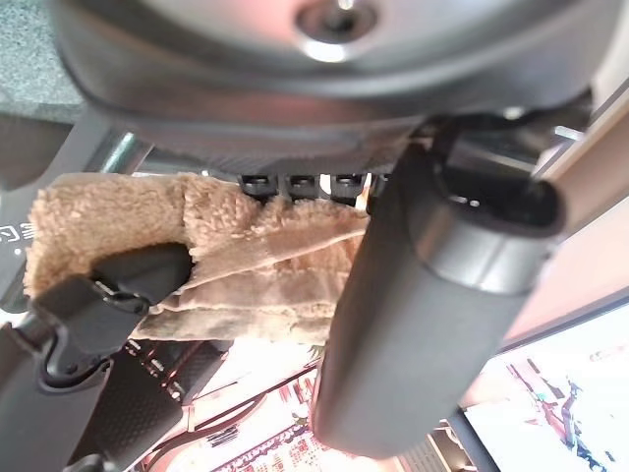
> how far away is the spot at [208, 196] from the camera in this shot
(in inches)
Somewhere near 5.1 in.
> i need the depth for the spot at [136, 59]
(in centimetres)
Close to 4.8 cm.
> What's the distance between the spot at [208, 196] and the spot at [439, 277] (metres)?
Estimated: 0.109 m.
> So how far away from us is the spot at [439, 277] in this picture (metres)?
Somewhere near 0.051 m.
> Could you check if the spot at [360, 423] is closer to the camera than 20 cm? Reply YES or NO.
YES.
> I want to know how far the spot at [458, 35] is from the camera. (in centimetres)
Approximately 4.3 cm.
